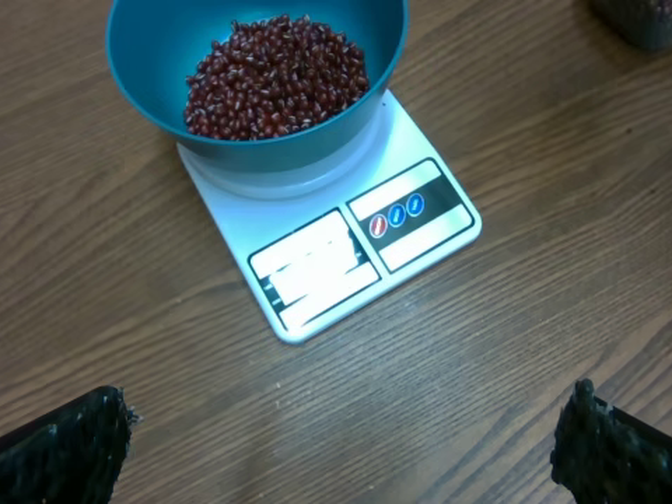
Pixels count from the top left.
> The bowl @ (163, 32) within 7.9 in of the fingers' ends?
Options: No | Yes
No
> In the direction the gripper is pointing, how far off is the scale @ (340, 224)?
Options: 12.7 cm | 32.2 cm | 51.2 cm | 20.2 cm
20.2 cm
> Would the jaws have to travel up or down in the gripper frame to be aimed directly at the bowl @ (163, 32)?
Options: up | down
up
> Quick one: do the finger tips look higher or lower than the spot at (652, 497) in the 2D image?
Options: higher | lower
higher
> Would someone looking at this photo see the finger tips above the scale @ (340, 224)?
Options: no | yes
no
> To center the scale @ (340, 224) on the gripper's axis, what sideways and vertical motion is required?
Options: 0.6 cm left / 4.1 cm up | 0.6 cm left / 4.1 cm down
0.6 cm left / 4.1 cm down
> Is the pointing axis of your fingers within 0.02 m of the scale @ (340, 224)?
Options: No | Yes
No
